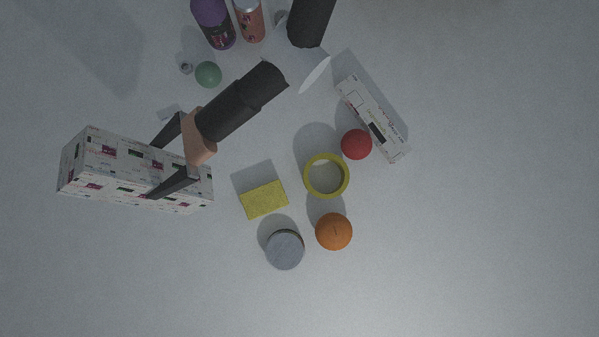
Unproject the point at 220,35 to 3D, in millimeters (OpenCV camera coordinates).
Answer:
(-159, -270, 629)

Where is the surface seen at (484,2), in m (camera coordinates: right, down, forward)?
(0.429, -0.386, 0.720)

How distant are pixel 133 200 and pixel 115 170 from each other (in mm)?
71

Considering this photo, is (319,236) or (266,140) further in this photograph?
(266,140)

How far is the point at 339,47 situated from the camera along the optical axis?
0.704 metres

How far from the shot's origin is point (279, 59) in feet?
1.072

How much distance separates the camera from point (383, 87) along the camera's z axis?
0.702 m

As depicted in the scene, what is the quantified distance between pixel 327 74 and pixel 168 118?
14.33 inches

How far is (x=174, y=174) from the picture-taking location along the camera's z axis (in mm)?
403

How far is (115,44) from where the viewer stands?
27.08 inches

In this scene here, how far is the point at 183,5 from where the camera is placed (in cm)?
69.7

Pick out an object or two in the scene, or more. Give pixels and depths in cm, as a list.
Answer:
- nut (184, 64): 68.4 cm
- sponge (263, 199): 64.6 cm
- can (285, 250): 64.2 cm

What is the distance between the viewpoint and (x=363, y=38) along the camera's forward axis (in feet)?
2.318

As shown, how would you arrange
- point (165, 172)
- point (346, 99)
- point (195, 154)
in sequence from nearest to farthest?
point (195, 154), point (165, 172), point (346, 99)

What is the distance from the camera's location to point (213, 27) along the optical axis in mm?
595

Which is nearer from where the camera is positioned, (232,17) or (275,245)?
(275,245)

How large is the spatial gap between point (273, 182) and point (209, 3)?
354 millimetres

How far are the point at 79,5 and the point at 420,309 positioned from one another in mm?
1011
